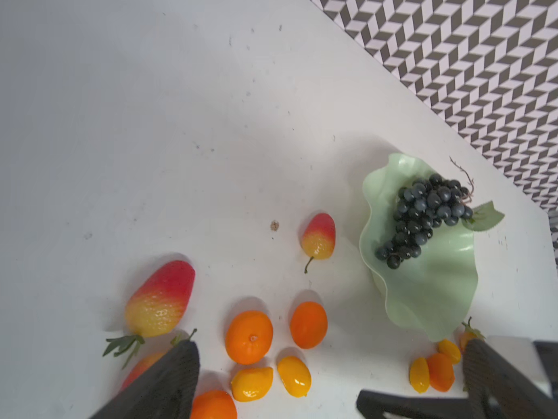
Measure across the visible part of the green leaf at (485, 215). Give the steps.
Actual size ~ 4.3 cm
Opposite edges: (471, 229), (494, 208)
Size in pixels = sqrt((494 - 471)**2 + (229 - 208)**2) = 31 px
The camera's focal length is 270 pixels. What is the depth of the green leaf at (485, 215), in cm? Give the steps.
Distance = focal length * actual size / size in pixels = 270 * 4.3 / 31 = 37.5 cm
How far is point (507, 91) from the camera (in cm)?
53.1
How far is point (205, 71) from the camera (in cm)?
32.0
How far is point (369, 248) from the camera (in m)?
0.37
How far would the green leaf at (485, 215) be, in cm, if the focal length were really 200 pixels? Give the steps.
Distance = focal length * actual size / size in pixels = 200 * 4.3 / 31 = 27.7 cm
